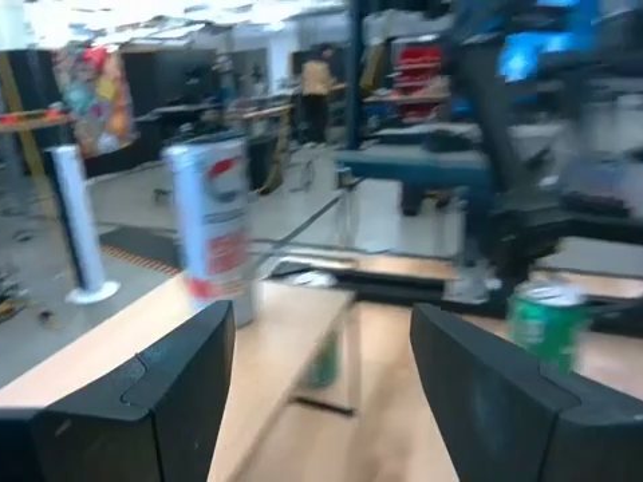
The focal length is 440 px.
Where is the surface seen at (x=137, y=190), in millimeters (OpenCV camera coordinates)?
(-2130, -581, 4842)

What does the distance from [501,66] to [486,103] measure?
61mm

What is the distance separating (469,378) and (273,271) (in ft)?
2.297

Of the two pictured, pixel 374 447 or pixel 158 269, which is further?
pixel 158 269

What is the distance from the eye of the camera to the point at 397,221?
358.0 cm

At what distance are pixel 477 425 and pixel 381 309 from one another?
60.0cm

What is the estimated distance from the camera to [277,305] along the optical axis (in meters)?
0.393

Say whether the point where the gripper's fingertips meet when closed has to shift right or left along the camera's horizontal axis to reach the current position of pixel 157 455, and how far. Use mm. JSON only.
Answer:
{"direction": "left", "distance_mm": 23}

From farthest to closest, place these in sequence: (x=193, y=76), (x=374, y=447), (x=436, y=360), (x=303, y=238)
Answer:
(x=193, y=76)
(x=303, y=238)
(x=374, y=447)
(x=436, y=360)

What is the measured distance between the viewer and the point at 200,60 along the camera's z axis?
4.026 metres

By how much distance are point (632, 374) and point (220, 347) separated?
1.912 feet

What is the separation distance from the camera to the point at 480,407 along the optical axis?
0.256 ft

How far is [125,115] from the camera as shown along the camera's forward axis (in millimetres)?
5174

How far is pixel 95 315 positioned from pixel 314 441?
231.3 cm

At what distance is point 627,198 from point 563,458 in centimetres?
96.1

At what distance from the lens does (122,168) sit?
543.2cm

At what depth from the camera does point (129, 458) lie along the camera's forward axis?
0.162 ft

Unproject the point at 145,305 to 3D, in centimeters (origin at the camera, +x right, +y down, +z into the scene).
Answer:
(-16.9, 6.2, 40.1)

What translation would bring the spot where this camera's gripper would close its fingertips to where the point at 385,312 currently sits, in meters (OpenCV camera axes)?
(0.093, 0.088, 0.553)

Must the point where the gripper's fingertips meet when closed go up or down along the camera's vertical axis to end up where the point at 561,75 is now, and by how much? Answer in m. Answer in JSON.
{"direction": "up", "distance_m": 0.167}

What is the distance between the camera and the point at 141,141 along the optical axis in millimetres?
5436

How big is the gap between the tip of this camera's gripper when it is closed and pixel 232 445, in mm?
173

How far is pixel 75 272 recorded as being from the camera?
2493 mm

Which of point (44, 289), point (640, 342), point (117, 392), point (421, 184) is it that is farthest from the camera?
point (44, 289)

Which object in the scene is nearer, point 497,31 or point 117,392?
point 117,392

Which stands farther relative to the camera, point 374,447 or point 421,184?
point 421,184

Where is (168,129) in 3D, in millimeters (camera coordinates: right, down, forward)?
(-1497, -1090, 4112)
